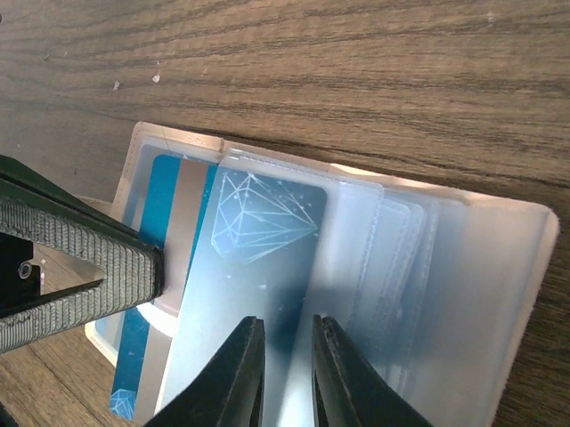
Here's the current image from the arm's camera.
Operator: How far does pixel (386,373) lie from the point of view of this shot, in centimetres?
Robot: 8.5cm.
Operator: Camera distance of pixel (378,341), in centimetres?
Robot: 8.6cm.
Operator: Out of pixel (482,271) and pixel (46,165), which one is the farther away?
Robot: Pixel (46,165).
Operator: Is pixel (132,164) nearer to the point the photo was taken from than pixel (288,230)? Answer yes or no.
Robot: No.
